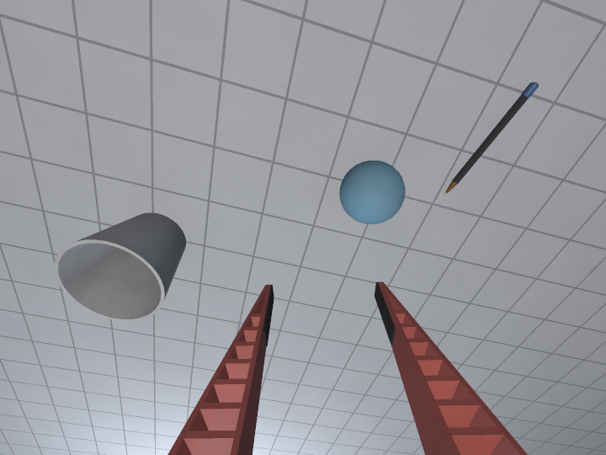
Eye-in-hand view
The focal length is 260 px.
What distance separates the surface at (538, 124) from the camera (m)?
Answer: approx. 0.230 m
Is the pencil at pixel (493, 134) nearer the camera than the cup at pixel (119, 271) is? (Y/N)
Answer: Y
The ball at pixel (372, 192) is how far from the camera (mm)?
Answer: approx. 204 mm
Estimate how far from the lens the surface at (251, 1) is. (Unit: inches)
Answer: approx. 7.5 in
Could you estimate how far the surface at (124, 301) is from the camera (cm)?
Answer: approx. 25.0 cm
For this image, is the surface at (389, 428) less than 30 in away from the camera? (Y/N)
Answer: Y
